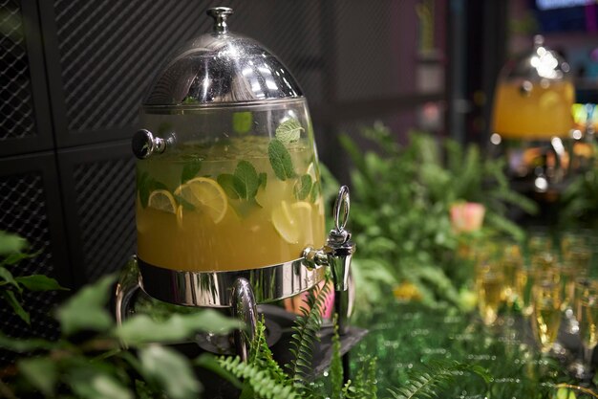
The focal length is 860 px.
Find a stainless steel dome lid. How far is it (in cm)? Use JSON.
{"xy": [222, 72], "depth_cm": 117.1}
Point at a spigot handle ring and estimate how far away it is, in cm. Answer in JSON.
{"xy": [341, 209], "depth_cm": 124.9}
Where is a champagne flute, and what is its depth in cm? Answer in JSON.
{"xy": [587, 326], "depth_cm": 143.1}
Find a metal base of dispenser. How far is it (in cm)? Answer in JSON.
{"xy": [217, 290], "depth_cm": 117.8}
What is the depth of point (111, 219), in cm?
159.9
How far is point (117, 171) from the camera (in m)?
1.62
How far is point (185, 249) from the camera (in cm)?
118.0
